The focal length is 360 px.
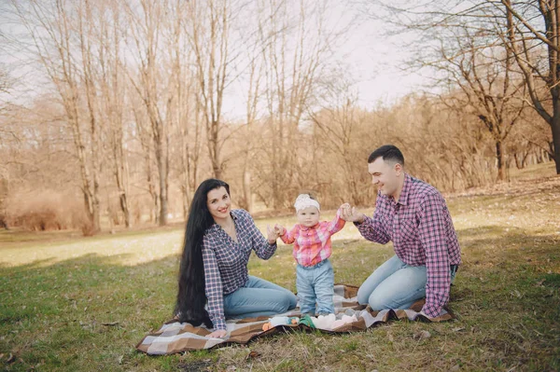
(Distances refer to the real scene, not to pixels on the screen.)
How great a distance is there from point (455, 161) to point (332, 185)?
20.4ft

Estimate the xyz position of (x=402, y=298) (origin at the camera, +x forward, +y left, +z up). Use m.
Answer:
(3.97, -1.36, -1.25)

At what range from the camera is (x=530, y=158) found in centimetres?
4450

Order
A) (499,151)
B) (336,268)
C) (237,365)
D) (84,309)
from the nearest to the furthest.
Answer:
(237,365), (84,309), (336,268), (499,151)

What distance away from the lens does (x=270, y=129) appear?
23.0 meters

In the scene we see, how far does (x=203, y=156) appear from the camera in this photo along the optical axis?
30484 mm

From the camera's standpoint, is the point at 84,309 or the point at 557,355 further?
the point at 84,309

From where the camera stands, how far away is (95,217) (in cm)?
2092

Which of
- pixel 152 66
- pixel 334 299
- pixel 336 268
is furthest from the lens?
pixel 152 66

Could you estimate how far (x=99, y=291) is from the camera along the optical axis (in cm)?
677

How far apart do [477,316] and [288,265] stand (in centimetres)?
448

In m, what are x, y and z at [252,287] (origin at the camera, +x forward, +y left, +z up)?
(4.59, 0.35, -1.30)

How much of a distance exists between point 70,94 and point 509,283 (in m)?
22.8

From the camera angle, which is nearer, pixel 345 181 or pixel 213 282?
pixel 213 282

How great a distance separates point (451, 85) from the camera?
18.4 metres

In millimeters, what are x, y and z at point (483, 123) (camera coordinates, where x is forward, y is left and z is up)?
(18281, -10311, 3176)

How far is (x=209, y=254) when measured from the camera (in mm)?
4133

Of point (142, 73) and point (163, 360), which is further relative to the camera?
point (142, 73)

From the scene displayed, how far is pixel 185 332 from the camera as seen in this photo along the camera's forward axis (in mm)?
4074

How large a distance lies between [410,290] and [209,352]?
7.34ft

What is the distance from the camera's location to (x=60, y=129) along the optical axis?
2450 centimetres

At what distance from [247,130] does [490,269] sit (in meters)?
18.9

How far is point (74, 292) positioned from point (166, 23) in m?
17.6
